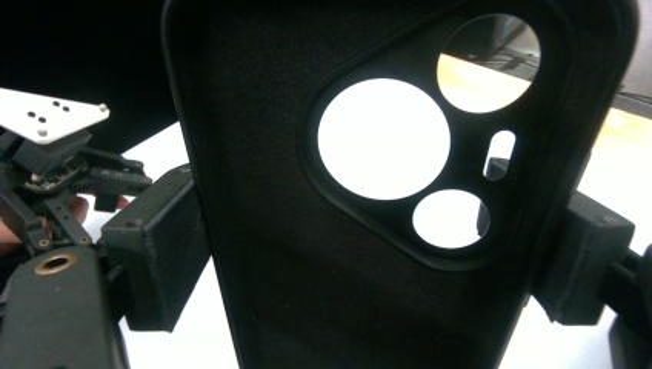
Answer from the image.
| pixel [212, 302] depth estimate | 309 mm |
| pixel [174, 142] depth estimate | 481 mm |
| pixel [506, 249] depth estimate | 74 mm |
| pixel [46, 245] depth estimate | 228 mm |
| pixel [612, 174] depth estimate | 314 mm |
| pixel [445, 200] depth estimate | 331 mm |
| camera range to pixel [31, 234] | 225 mm |
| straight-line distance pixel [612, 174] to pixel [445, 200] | 156 mm |
